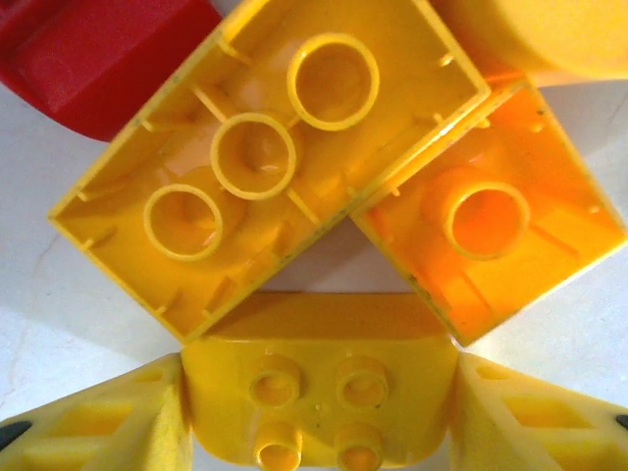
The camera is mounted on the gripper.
> How far off is the spot at pixel (89, 414) from whoever took this picture?
approximately 70 mm
> The yellow studded brick at (319, 343) is how far from the spot at pixel (279, 447)?
approximately 24 mm
> Tell me the distance from the viewpoint to the yellow studded brick at (319, 343).
approximately 71 mm
> What's the length of the vector from the spot at pixel (596, 145) to the spot at pixel (316, 305)?
approximately 65 mm
> Say whether the spot at pixel (279, 447) is located less than 50 mm from the camera that shot this. Reply YES or NO.
NO
> Find the distance between the spot at pixel (263, 264) and the camera.
approximately 64 mm
> What distance separates the spot at pixel (316, 305) from the camera?
approximately 82 mm
> What is the distance between the camera and the spot at pixel (232, 284)?
approximately 67 mm
